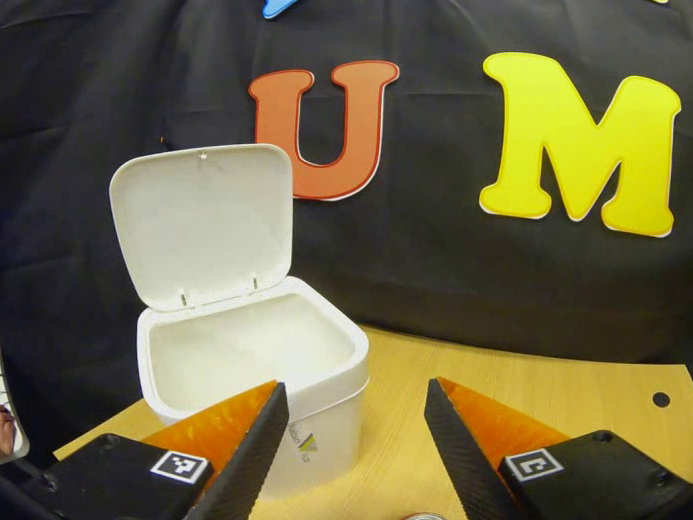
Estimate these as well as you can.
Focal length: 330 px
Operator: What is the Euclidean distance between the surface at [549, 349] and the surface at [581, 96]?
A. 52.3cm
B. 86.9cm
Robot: A
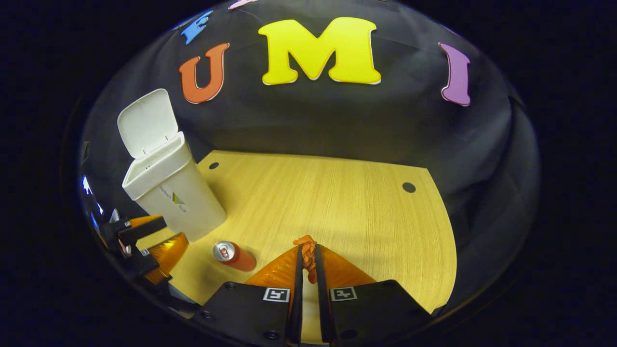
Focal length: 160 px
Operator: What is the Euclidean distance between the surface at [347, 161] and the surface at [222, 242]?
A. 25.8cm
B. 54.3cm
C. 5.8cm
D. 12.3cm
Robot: B
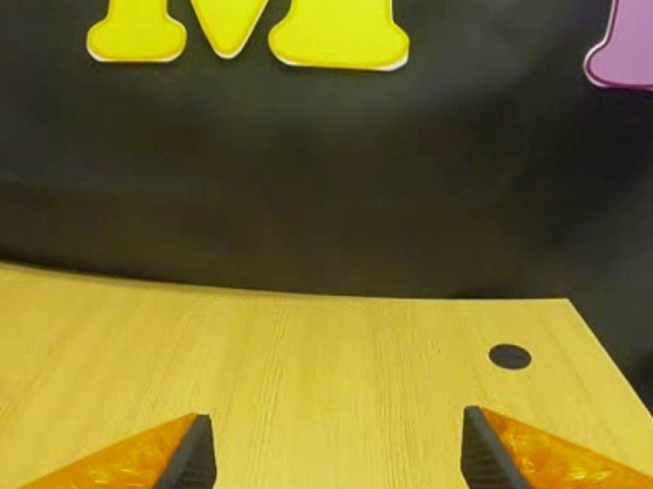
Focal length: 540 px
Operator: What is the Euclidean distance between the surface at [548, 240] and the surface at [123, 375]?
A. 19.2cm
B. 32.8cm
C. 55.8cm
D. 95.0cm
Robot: C
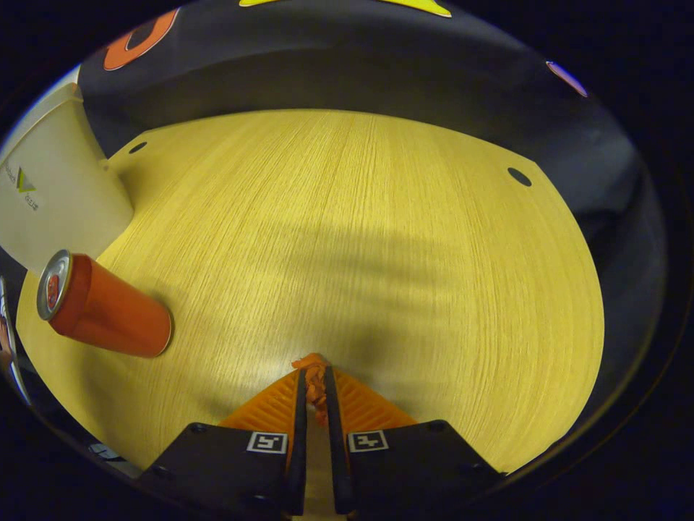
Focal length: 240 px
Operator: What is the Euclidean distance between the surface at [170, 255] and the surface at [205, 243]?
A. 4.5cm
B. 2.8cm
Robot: A
